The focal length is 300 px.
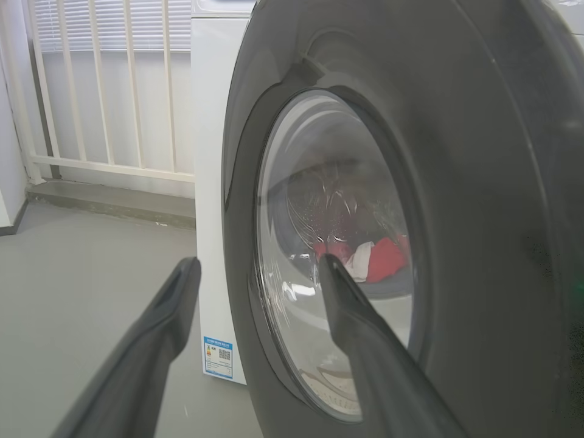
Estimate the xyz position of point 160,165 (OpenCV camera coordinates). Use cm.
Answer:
(-69.6, -28.2, 153.6)

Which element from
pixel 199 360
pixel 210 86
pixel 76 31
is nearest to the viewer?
pixel 210 86

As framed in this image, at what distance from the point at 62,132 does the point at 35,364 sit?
4.478 ft

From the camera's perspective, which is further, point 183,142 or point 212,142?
point 183,142

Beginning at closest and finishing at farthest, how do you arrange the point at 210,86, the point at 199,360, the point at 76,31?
the point at 210,86 < the point at 199,360 < the point at 76,31

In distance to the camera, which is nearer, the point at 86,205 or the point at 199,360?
the point at 199,360

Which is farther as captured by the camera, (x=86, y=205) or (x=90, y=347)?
(x=86, y=205)

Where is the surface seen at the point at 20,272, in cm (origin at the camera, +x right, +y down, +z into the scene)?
(-101.8, 20.0, 100.4)

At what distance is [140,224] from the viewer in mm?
1495

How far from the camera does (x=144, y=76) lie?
135.7cm

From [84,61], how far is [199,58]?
137.4 cm

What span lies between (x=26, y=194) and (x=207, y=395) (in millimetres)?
1755

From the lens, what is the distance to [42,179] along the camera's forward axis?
5.553ft

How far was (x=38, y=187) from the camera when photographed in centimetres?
165.0

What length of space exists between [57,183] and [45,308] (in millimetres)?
1218

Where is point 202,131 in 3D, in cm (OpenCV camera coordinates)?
(-14.1, -13.8, 46.3)

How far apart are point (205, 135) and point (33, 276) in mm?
1029

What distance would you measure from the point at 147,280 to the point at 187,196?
70.2cm

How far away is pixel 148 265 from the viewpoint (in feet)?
3.700

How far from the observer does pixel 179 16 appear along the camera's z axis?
123.1cm

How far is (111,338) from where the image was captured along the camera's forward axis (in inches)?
29.83

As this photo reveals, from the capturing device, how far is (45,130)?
1528 mm

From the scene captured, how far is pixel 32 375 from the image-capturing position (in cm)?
61.9
